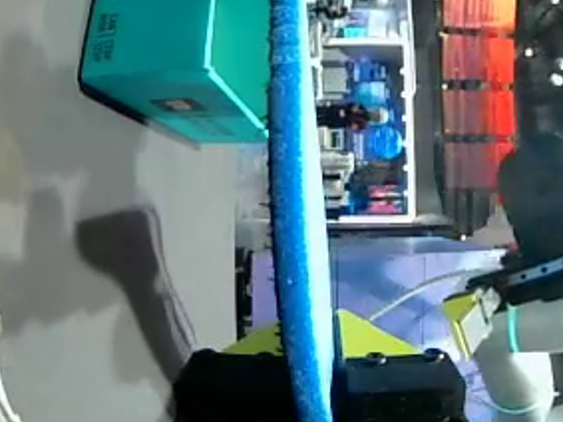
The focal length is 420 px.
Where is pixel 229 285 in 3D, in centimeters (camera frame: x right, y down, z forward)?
(-11.8, 16.8, 93.3)

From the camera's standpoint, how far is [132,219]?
50.8cm

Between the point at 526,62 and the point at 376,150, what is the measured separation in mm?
3101

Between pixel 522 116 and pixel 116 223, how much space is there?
7.345 metres

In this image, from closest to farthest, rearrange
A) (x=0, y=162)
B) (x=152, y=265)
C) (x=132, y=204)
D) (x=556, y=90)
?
1. (x=0, y=162)
2. (x=132, y=204)
3. (x=152, y=265)
4. (x=556, y=90)

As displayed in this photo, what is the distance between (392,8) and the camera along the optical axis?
6403mm

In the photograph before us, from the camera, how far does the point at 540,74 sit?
5.883m

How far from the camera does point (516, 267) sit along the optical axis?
0.794 feet

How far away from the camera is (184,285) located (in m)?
0.675

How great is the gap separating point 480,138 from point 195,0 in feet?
23.226

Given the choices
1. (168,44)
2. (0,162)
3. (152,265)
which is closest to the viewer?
(0,162)

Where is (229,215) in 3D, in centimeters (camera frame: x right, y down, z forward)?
(-11.6, 1.2, 93.9)

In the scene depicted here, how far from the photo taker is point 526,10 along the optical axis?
5857mm

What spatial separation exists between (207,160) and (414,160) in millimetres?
6483

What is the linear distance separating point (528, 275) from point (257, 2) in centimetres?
67.6

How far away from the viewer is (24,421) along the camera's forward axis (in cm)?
28.2

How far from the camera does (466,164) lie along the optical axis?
658.7 cm

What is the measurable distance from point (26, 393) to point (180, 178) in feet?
1.409

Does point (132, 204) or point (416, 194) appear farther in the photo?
point (416, 194)

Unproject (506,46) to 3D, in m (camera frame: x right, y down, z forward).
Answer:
(3.819, -2.772, 6.076)

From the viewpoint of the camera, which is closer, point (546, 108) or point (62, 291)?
point (62, 291)

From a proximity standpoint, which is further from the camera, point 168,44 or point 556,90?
point 556,90

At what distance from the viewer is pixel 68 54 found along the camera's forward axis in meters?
0.353
